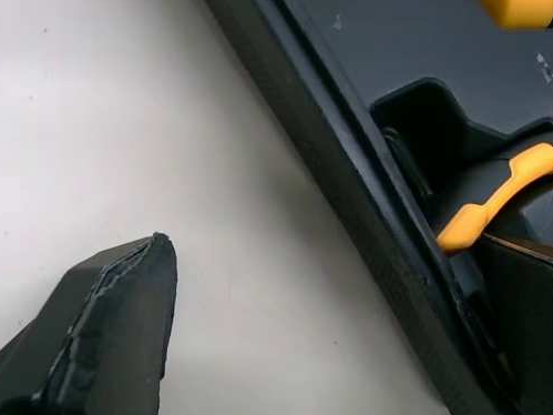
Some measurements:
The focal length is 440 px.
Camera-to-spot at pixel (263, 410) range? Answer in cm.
9.6cm
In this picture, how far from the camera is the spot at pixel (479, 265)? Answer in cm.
8.7cm
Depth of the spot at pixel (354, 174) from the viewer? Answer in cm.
8.7cm
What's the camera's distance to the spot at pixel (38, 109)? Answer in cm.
10.5cm
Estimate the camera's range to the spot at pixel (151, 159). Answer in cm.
10.4cm
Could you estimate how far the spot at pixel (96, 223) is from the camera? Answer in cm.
10.0cm
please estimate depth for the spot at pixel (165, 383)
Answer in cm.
9.2cm
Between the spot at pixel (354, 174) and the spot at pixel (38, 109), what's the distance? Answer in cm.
7.5cm
